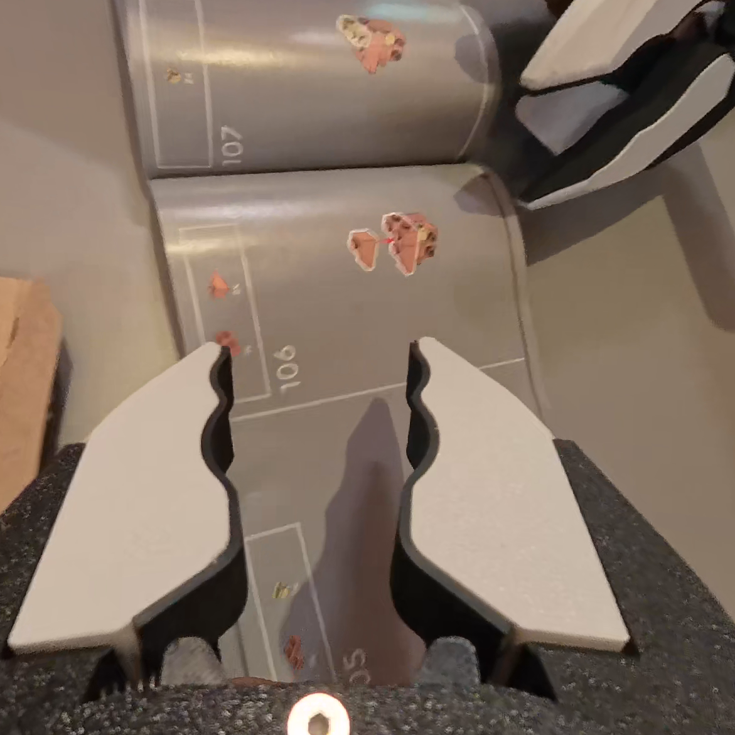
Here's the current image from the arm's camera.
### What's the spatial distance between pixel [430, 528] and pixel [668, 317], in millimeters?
212

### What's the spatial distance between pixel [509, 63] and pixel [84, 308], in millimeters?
230

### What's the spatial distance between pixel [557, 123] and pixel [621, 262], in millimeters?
71

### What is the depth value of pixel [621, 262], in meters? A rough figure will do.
0.24

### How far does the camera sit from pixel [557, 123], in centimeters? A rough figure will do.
21

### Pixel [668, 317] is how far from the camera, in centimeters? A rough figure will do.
24

